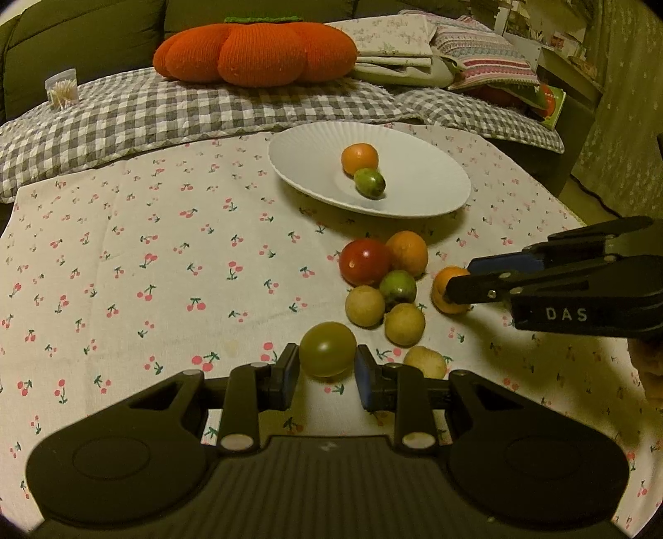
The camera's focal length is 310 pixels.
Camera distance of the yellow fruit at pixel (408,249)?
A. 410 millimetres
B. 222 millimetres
B
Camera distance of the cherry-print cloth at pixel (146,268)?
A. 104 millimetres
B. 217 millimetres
B
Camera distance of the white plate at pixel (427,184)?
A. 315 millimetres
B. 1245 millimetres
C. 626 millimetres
A
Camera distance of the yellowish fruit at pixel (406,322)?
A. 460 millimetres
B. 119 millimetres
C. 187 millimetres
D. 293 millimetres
C
